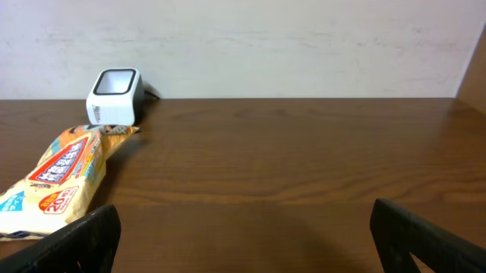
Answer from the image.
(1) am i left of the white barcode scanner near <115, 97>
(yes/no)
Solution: no
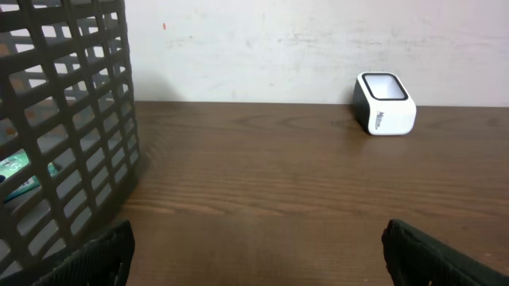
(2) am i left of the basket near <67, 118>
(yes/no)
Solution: no
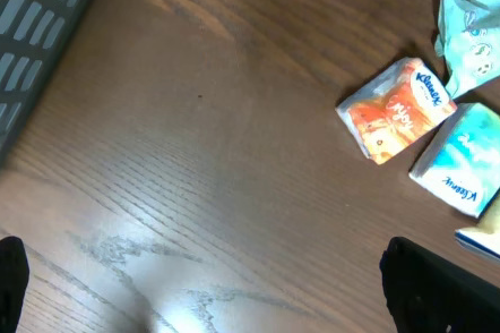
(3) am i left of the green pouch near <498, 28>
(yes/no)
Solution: yes
